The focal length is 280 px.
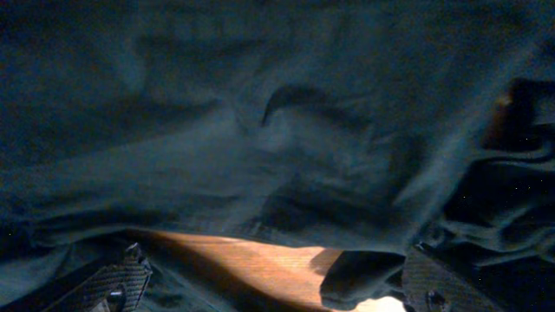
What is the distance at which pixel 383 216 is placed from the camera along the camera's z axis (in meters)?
0.224

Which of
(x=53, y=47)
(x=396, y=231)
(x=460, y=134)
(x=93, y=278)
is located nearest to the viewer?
(x=93, y=278)

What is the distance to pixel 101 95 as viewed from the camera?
0.253 meters

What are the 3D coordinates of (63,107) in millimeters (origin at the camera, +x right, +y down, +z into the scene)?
(-201, -45, 265)

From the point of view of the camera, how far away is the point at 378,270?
0.225 metres

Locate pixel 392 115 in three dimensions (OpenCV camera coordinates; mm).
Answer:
(85, -28, 204)

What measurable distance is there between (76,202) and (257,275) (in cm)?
20.6

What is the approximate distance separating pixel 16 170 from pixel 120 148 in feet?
0.413

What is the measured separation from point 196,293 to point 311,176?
0.167 m

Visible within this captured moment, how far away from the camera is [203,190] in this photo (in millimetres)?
263

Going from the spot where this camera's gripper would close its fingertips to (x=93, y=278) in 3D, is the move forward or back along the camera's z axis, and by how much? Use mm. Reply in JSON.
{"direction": "back", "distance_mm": 25}

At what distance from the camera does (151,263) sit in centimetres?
28.9

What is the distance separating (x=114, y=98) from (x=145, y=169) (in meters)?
0.070

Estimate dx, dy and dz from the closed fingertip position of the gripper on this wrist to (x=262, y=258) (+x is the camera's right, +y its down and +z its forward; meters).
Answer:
(-0.012, 0.066, 0.178)

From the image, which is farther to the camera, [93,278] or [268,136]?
[268,136]

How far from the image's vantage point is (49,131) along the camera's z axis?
0.277 m

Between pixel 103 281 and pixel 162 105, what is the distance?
19.2 centimetres

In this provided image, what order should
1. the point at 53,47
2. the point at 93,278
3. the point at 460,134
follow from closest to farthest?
the point at 93,278 < the point at 460,134 < the point at 53,47

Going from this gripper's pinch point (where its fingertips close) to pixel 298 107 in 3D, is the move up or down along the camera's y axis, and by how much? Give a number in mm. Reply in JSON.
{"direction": "up", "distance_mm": 71}

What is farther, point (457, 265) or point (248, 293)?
point (248, 293)

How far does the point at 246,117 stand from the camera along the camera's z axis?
22.9cm

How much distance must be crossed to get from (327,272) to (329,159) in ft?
0.362

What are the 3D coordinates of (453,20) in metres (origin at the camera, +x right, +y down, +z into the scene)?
(0.110, -0.083, 0.172)

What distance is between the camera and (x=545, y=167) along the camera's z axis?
6.95 inches

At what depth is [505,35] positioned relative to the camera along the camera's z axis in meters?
0.168

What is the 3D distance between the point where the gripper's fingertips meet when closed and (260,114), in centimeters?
14.8

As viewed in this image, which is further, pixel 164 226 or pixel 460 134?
pixel 164 226
